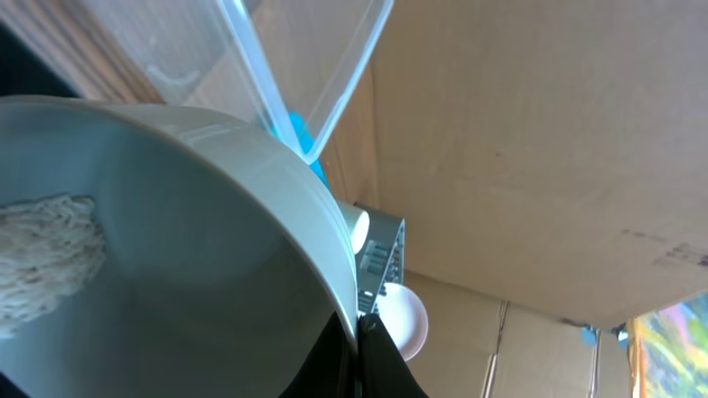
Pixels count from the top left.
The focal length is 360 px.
the point at (607, 263) z-depth (centimeters): 84.5
the point at (529, 93) observed depth (centimeters): 54.5
the point at (569, 368) distance from lens (centimeters): 114.0
the point at (607, 263) to the point at (151, 95) dist (centimeters): 98.1
the point at (178, 367) range from camera (centimeters): 13.4
more distant of the point at (84, 255) / the point at (353, 168): point at (353, 168)
sensor-to-point at (151, 95) distance (centimeters): 21.4
